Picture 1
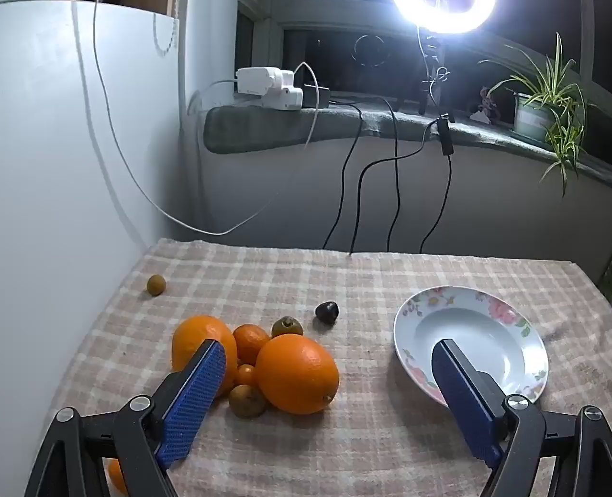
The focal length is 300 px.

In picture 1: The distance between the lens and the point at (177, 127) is 49 cm.
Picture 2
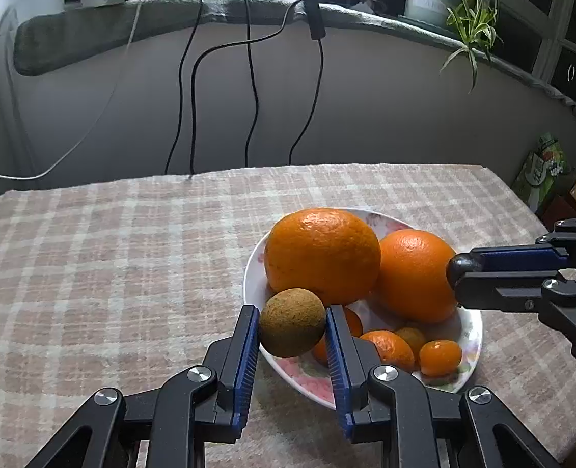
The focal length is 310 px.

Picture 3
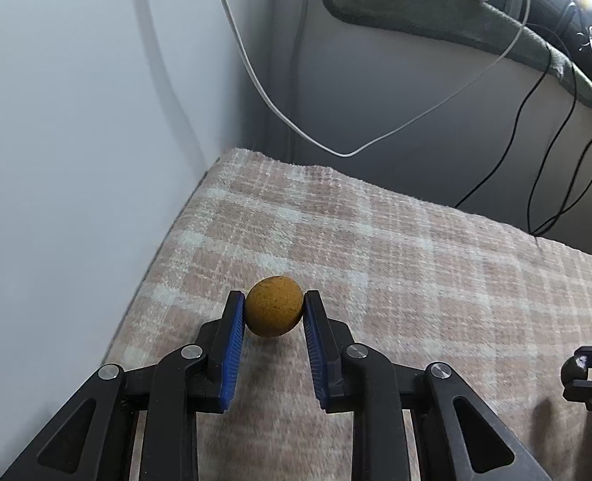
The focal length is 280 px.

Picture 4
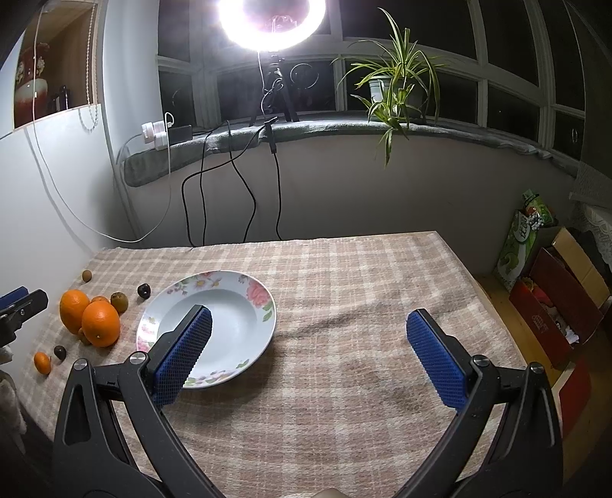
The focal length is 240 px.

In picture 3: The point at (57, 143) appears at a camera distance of 6 cm.
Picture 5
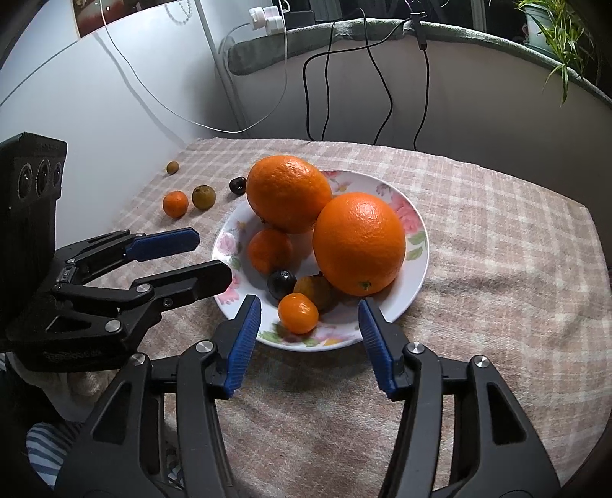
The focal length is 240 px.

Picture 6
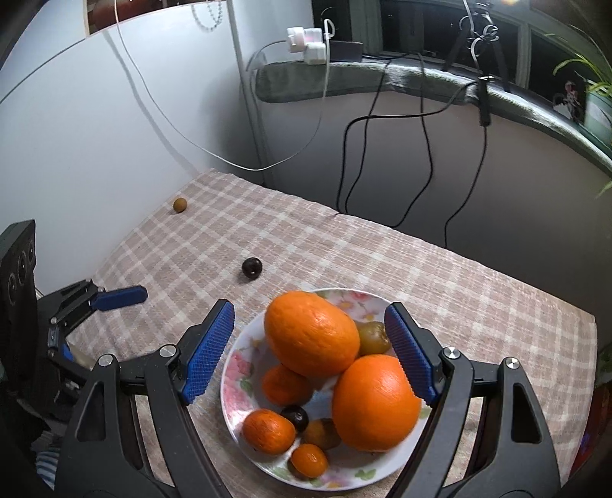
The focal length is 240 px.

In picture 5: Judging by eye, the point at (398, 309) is 13 cm from the camera.
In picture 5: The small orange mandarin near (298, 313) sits 14 cm from the camera.
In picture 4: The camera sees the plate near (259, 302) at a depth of 27 cm.
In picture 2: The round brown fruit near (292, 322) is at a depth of 11 cm.
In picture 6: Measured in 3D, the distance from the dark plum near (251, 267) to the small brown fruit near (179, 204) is 23 cm.
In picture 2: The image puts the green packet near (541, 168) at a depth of 64 cm.
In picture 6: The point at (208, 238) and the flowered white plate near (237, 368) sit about 21 cm from each other.
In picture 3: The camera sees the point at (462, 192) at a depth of 35 cm.
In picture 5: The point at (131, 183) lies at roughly 39 cm from the camera.
